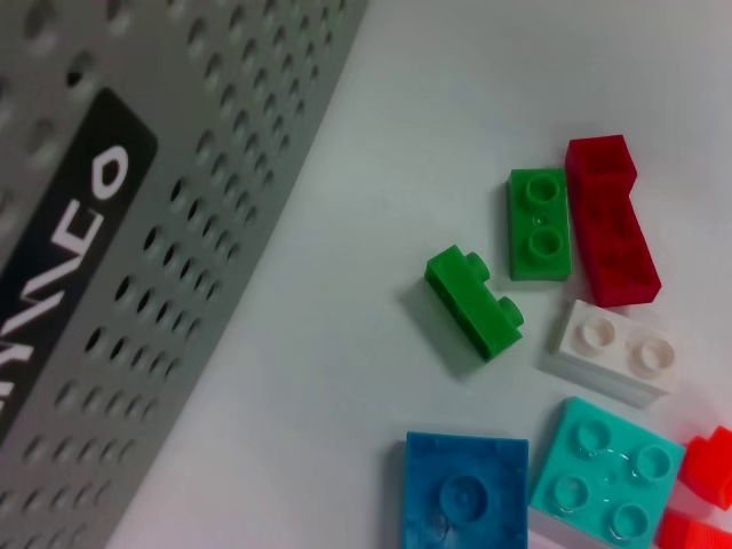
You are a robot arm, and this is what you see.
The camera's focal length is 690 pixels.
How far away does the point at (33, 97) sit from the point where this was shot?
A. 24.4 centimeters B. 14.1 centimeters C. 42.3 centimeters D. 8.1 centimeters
D. 8.1 centimeters
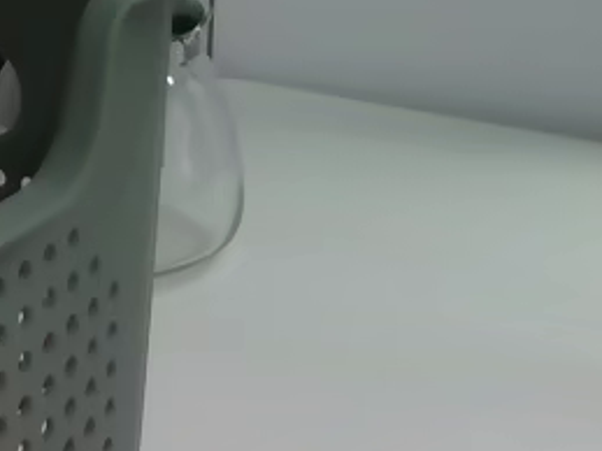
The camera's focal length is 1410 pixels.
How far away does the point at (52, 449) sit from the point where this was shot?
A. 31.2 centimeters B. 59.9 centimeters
A. 31.2 centimeters
